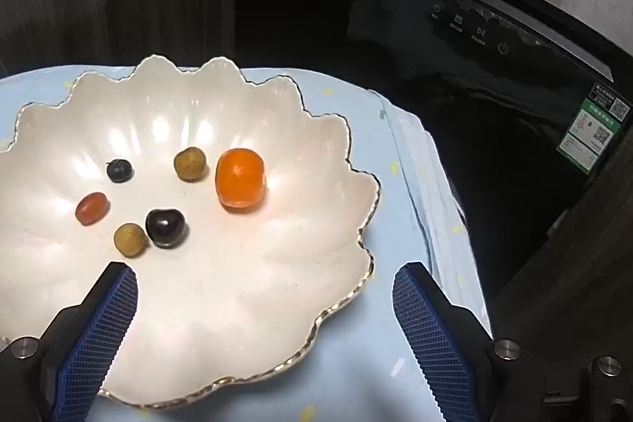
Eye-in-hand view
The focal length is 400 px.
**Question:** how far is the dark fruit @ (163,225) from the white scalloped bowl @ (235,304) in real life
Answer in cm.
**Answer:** It comes to 7.3 cm.

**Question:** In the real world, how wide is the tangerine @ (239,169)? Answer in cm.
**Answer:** The tangerine @ (239,169): about 3.5 cm.

